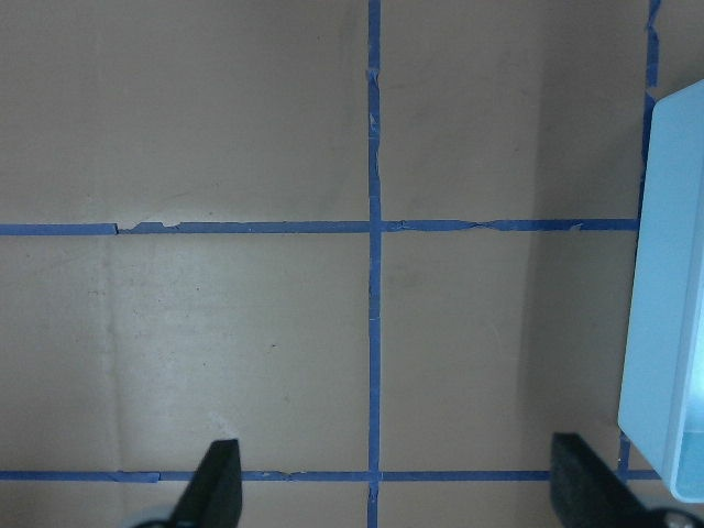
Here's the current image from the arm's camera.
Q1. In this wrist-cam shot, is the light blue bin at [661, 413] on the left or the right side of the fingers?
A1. Looks like right.

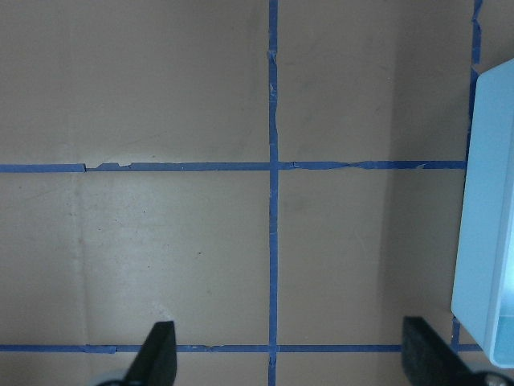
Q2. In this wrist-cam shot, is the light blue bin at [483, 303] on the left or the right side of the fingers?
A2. Looks like right.

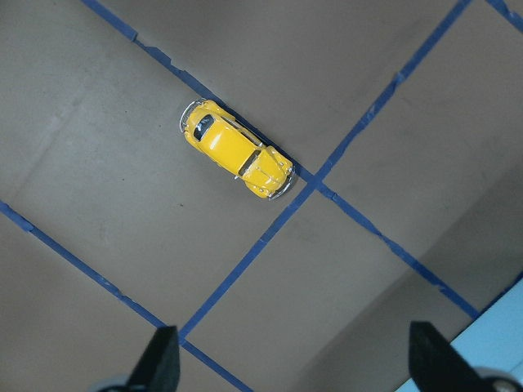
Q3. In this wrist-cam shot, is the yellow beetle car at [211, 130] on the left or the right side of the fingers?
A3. Looks like left.

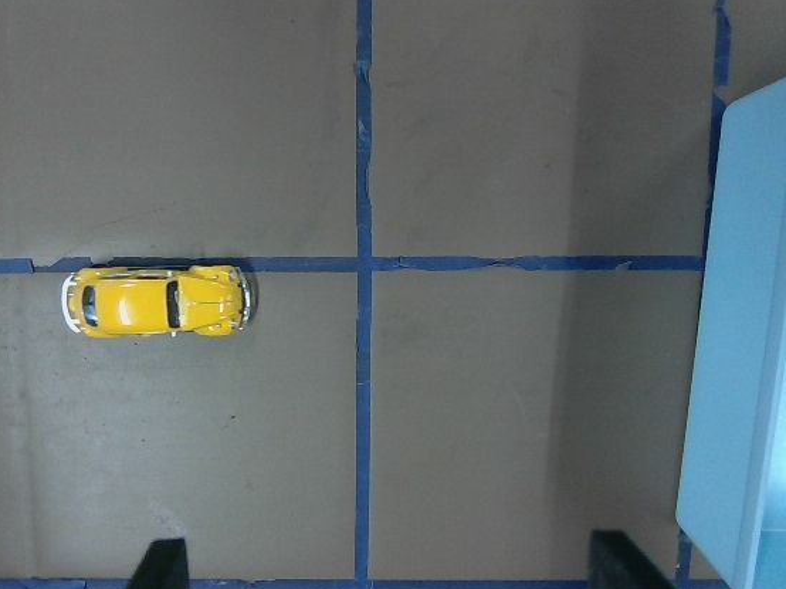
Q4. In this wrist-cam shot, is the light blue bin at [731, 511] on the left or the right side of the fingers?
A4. Looks like right.

